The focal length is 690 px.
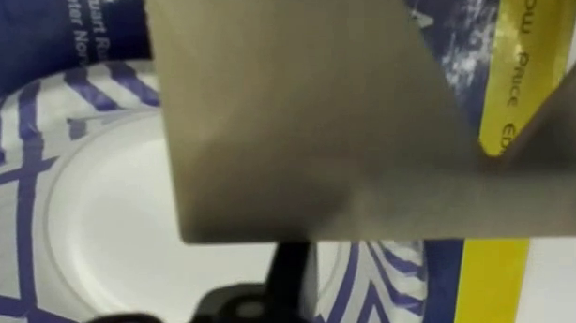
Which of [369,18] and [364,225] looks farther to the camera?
[364,225]

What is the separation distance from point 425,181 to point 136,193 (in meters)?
0.135

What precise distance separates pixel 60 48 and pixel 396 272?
0.124 meters

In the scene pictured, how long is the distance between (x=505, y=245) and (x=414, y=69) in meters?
0.147

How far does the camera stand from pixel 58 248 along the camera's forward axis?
246 mm

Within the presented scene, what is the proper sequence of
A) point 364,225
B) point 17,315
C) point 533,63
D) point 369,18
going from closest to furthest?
point 369,18
point 364,225
point 533,63
point 17,315

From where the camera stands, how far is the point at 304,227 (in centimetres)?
13.6

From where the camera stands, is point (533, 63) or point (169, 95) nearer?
point (169, 95)

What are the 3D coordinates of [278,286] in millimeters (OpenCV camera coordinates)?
(-2, 23, 127)

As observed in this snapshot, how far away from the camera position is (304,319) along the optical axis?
0.113 metres

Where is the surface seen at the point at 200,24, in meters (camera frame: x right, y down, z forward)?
(-0.014, -0.023, 0.117)

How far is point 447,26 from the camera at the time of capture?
0.206m

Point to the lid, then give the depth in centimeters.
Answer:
(308,76), 12.1 centimeters

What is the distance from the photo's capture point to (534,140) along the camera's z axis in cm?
12.5

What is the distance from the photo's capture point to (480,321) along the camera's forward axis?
0.857 feet

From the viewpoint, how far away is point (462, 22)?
0.205 metres

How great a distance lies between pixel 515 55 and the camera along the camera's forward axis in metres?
0.210

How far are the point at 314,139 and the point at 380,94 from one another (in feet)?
0.049
